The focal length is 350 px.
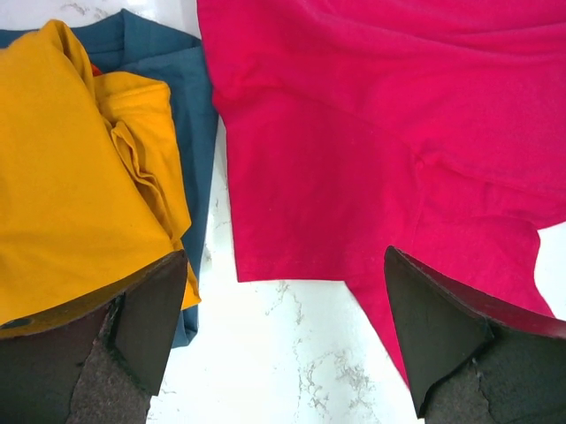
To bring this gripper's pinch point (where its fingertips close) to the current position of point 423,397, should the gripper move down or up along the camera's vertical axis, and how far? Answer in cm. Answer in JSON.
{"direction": "down", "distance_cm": 3.9}

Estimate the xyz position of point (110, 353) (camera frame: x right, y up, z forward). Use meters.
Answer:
(-0.044, -0.035, 0.085)

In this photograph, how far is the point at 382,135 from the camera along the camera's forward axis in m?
0.327

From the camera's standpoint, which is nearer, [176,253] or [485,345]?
[485,345]

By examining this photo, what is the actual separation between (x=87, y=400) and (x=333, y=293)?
10.83 inches

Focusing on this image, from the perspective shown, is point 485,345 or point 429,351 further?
point 429,351

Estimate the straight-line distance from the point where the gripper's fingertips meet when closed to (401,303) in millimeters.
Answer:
51

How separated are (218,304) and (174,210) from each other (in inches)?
4.26

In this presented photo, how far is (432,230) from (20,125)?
34.5cm

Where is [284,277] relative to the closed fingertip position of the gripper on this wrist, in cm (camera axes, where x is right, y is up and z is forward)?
(-0.2, -4.2, 17.6)

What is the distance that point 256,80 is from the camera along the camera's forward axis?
12.16 inches

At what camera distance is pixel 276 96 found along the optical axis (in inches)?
12.35

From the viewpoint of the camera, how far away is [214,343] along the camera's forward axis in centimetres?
32.3

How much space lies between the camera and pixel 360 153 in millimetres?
325

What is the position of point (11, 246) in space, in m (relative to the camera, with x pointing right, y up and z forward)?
(-0.190, -0.023, 0.236)

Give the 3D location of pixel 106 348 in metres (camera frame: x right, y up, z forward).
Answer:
(-0.044, -0.033, 0.083)

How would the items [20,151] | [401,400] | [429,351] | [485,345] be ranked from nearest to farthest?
1. [485,345]
2. [429,351]
3. [20,151]
4. [401,400]

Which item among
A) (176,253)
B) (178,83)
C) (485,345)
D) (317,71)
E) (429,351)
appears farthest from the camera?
(317,71)

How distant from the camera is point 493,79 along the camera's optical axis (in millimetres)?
338

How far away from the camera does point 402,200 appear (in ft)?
1.081

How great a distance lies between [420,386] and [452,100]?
303 millimetres

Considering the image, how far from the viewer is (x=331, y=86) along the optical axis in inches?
12.52

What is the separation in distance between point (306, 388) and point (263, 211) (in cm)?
17.7

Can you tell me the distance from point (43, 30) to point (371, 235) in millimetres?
287

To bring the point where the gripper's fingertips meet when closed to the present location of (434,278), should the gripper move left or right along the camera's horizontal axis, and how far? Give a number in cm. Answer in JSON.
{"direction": "right", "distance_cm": 4.7}

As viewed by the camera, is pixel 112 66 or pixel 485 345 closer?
pixel 485 345

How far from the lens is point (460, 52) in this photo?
327 millimetres
